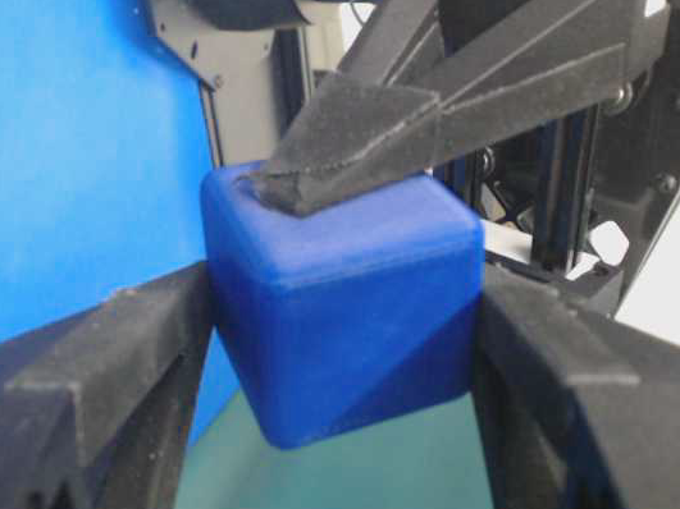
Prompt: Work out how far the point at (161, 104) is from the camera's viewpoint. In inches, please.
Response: 22.2 in

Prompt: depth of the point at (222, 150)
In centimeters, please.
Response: 63.9 cm

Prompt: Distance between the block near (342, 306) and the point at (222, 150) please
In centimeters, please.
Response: 52.4 cm

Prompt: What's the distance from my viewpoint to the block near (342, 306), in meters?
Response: 0.130 m

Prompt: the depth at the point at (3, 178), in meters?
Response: 0.441 m

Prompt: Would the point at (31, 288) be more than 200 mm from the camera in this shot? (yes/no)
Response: Yes

